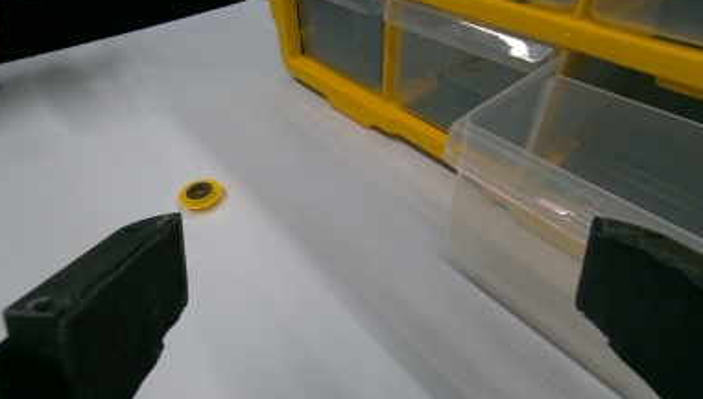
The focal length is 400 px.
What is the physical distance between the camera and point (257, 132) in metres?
0.337

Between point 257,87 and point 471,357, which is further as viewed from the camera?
point 257,87

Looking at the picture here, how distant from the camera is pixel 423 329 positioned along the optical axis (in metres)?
0.205

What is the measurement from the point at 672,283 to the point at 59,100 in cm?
48.4

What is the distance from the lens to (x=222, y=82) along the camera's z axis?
404 millimetres

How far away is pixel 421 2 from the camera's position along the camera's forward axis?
0.245 meters

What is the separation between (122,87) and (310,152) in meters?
0.236

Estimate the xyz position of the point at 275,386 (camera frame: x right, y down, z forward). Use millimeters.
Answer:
(-35, 87, 186)

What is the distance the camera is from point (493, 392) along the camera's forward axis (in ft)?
0.598

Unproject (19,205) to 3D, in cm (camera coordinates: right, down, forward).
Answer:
(-23.8, 0.5, 27.9)

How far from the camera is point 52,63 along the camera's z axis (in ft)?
1.479

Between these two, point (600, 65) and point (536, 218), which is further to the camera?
point (600, 65)

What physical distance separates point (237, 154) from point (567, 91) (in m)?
0.230

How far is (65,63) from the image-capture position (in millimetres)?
450

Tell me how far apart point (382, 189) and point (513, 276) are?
0.119 meters

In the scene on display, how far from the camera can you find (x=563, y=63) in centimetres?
19.5
